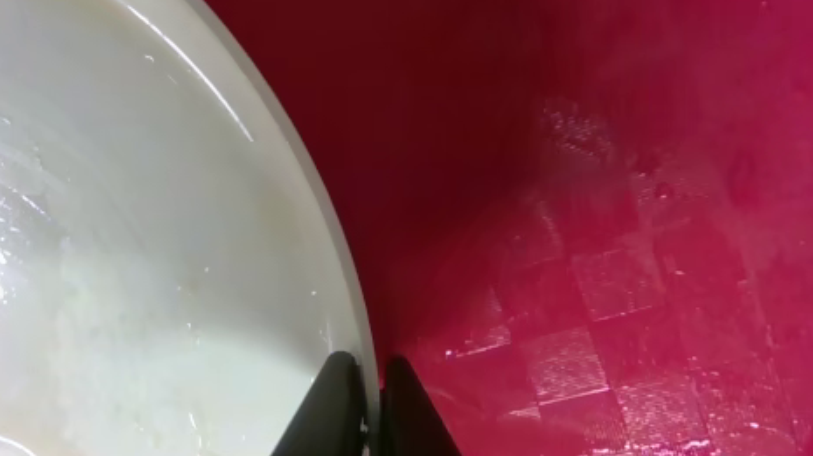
In what sideways direction, relative to this photo, does the tray at x=687, y=124 have to be moved to line up with the gripper? left
From the camera's view, does the white plate at x=25, y=214 sit left or right of the gripper? left
To head to the tray at x=687, y=124, should the white plate at x=25, y=214 move down or up in the image? up
gripper goes 4 cm forward, fingertips past the white plate at x=25, y=214? Write 1 for yes and 0 for no. 1
